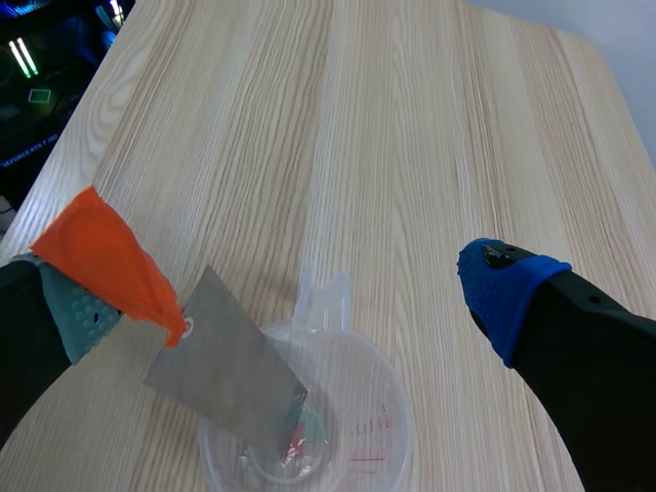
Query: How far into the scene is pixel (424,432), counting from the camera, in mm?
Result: approx. 268 millimetres
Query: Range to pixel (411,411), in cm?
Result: approx. 27.3 centimetres
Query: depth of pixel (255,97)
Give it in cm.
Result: approx. 38.0 centimetres
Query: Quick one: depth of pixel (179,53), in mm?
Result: approx. 387 millimetres
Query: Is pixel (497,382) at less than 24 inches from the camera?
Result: yes
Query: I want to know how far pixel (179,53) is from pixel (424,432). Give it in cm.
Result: approx. 39.5 centimetres
